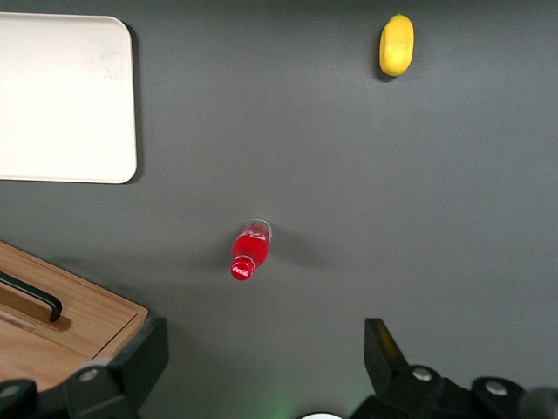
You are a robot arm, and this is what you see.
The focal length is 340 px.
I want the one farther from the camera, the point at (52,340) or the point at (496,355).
The point at (496,355)
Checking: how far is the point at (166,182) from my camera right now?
594 mm
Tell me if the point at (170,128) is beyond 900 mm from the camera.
No
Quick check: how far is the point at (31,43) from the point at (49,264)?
383 mm
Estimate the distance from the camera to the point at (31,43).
547 mm
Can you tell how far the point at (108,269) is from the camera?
625 mm
